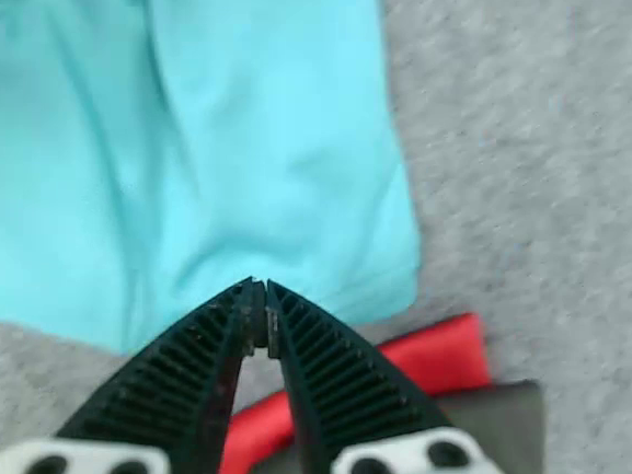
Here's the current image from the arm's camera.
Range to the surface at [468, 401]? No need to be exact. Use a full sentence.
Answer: The distance from the camera to the surface at [468, 401] is 23 centimetres.
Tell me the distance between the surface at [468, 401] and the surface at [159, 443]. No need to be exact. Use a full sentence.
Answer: The surface at [468, 401] and the surface at [159, 443] sit about 18 centimetres from each other.
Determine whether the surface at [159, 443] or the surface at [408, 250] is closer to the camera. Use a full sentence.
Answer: Of the surface at [159, 443] and the surface at [408, 250], the camera is closer to the surface at [159, 443].
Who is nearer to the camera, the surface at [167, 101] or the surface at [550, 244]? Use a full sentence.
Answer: The surface at [167, 101] and the surface at [550, 244] differ in depth, and the closer of them is the surface at [167, 101].
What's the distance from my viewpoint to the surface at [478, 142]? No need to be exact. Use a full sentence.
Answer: Relative to the camera, the surface at [478, 142] sits at a depth of 21 centimetres.
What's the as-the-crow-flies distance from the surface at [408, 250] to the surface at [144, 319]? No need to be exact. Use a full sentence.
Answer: As the crow flies, the surface at [408, 250] to the surface at [144, 319] is 12 centimetres.
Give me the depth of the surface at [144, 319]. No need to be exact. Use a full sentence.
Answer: Looking through the camera, the surface at [144, 319] is about 21 centimetres away.
